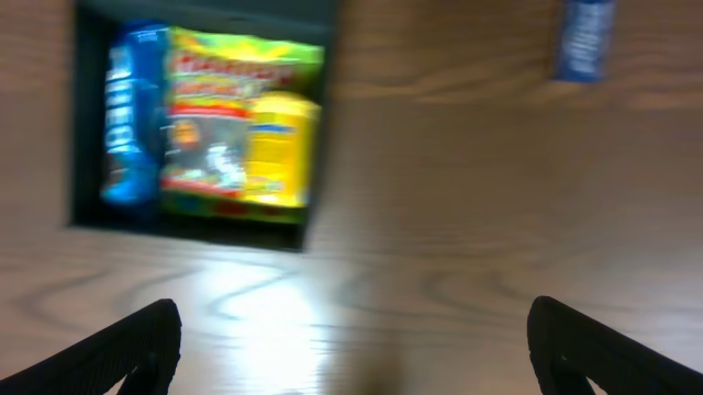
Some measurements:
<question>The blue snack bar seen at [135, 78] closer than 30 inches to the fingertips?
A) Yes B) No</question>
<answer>A</answer>
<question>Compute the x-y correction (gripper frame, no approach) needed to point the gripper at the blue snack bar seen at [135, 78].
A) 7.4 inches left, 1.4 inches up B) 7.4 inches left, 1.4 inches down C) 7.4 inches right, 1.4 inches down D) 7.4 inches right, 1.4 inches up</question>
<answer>A</answer>
